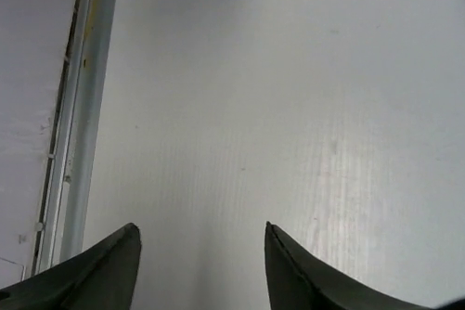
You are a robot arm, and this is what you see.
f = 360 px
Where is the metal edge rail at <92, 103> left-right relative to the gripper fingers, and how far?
Best guess: 110 millimeters left.

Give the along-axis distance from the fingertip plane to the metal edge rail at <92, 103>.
Approx. 190 millimeters.

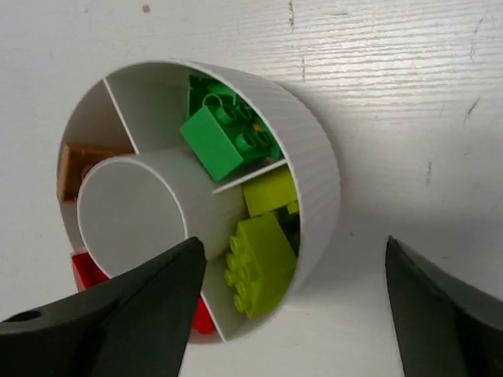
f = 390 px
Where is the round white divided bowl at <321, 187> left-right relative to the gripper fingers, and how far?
Best guess: 11 millimeters right.

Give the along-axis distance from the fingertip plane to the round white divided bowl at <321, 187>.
Approx. 50 millimeters.

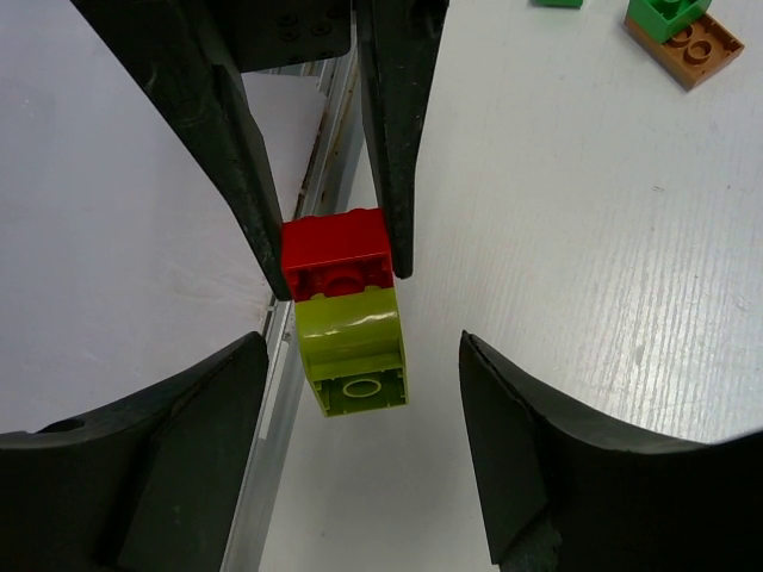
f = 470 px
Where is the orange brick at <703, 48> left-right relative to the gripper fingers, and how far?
Best guess: 203 millimeters right.

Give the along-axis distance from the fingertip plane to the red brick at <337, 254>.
Approx. 13 millimeters.

